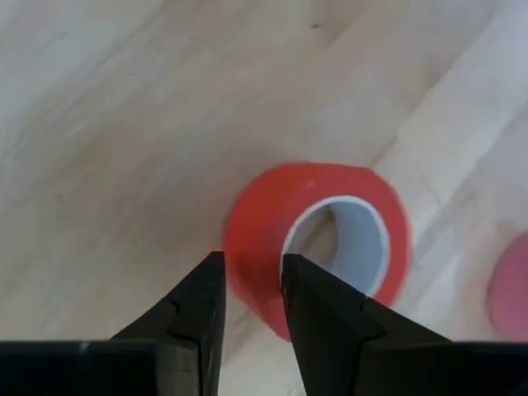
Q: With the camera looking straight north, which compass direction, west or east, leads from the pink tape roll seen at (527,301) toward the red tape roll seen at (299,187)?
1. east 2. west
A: 2
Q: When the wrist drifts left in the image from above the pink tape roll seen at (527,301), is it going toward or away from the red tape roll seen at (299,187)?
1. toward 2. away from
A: 1
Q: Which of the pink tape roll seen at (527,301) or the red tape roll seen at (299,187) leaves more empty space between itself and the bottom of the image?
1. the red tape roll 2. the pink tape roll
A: 1
